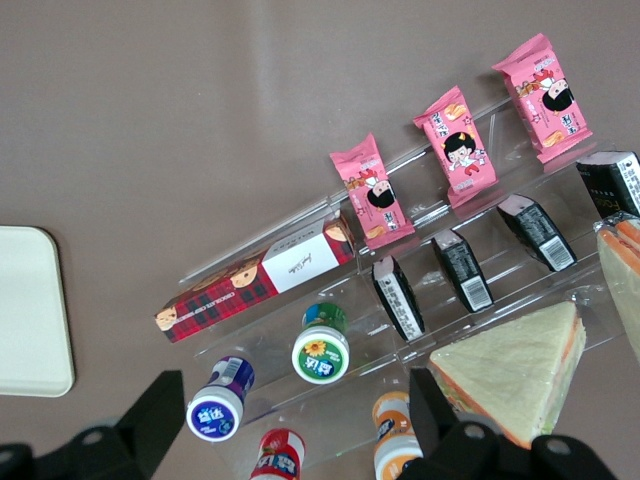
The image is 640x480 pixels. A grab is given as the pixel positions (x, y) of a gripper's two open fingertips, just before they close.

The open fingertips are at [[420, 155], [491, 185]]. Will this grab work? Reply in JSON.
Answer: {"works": false, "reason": "blocked"}

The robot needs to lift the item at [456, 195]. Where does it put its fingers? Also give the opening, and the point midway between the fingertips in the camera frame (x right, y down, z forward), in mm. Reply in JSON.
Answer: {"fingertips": [[424, 162], [480, 134]], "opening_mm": 69, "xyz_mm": [148, -106, 443]}

